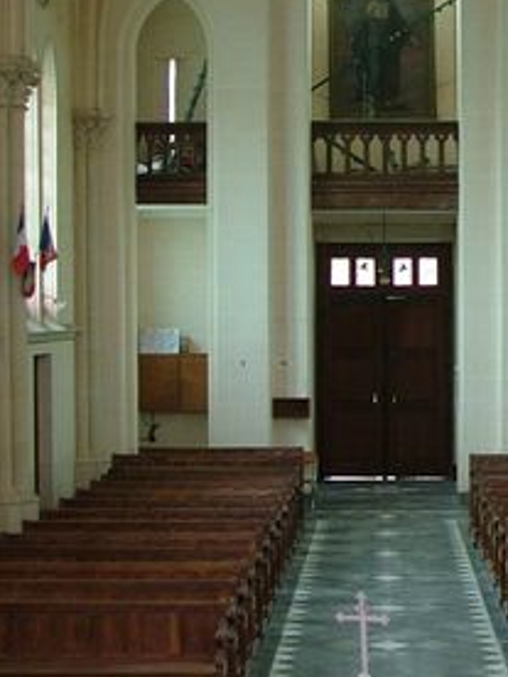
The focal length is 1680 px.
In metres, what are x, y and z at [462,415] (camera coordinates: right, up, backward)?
(3.31, -1.23, -26.60)

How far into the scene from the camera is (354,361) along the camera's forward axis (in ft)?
96.4

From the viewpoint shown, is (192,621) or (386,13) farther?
(386,13)

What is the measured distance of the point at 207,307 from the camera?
93.6 ft

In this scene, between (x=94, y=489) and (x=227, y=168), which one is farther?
(x=227, y=168)

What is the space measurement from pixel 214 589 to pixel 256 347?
1325cm

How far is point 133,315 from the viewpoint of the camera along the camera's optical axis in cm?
2639

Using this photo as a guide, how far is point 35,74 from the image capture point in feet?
66.4

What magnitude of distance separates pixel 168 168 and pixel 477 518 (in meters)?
8.66

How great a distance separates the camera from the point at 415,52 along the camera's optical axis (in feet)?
95.5

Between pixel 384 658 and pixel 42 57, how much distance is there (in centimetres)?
1179

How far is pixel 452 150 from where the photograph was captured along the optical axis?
27.6 m

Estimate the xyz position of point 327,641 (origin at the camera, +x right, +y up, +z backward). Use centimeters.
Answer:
(69, -281, -1576)

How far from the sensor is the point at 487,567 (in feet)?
64.5

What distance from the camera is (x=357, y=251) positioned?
29302mm

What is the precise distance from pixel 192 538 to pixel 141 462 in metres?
7.37

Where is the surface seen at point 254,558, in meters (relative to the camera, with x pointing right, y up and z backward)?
(0.01, -2.00, -15.48)

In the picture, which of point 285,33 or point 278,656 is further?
point 285,33

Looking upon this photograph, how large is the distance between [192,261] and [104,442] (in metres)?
4.31

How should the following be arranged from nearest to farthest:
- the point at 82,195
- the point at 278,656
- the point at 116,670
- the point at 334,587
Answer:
the point at 116,670, the point at 278,656, the point at 334,587, the point at 82,195

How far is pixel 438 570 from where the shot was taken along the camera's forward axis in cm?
1990

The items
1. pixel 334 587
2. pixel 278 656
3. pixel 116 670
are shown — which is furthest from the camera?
pixel 334 587

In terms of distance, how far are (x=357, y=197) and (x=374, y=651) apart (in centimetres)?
1299
